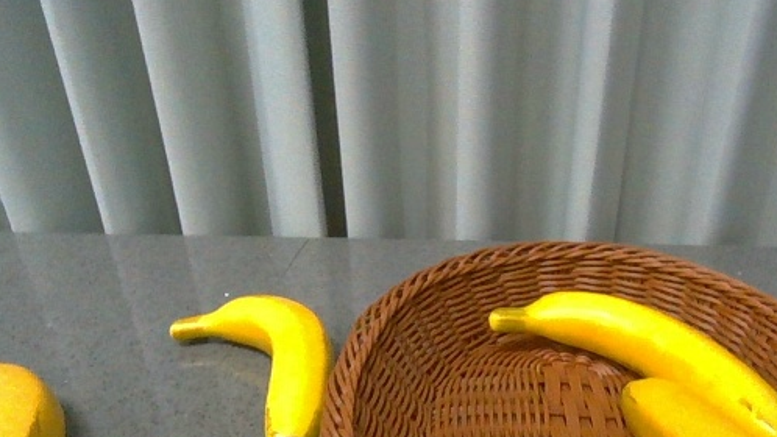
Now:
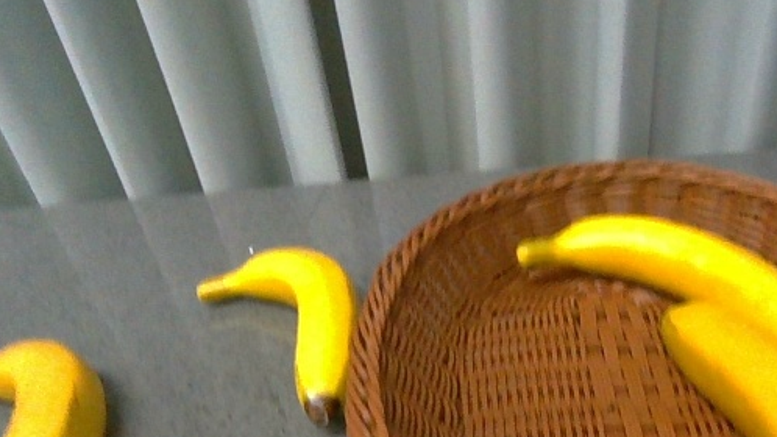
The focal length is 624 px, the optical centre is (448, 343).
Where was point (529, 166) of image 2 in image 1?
[503, 240]
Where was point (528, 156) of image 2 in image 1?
[502, 232]
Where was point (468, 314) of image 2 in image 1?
[438, 373]
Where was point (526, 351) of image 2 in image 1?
[492, 413]
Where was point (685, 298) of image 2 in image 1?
[644, 374]
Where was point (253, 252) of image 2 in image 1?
[229, 296]
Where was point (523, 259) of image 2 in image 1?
[494, 325]
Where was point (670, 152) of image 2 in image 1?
[634, 239]
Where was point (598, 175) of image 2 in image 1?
[569, 253]
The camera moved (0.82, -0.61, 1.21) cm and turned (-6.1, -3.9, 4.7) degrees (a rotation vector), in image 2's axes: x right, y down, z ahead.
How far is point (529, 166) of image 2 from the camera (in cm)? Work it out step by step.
Same point in image 1: (503, 240)
Lens distortion: small
With the camera's turn undone = (503, 240) rotated by (6.1, 3.9, -4.7) degrees = (536, 163)
Shift in x = 536 − 529 = 7 px, too small to triangulate
Estimated depth ≈ 63.5 cm
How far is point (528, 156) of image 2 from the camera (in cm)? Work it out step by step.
Same point in image 1: (502, 232)
Lens distortion: small
With the camera's turn undone = (502, 232) rotated by (6.1, 3.9, -4.7) degrees = (535, 155)
Shift in x = 535 − 528 = 7 px, too small to triangulate
Estimated depth ≈ 63.4 cm
